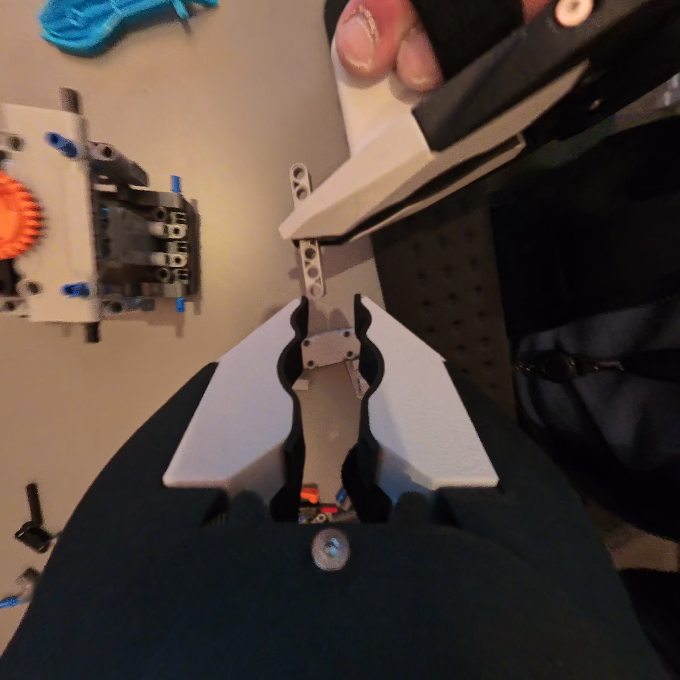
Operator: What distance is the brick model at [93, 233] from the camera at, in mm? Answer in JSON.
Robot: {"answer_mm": 112}
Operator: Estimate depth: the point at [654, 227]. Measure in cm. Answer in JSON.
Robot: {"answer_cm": 22.7}
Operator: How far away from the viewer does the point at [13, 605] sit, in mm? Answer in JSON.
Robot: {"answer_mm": 215}
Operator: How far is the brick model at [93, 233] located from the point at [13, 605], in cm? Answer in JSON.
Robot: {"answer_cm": 27.8}
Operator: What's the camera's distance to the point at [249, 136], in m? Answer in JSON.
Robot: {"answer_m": 0.206}
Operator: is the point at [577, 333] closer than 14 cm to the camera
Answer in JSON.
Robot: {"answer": false}
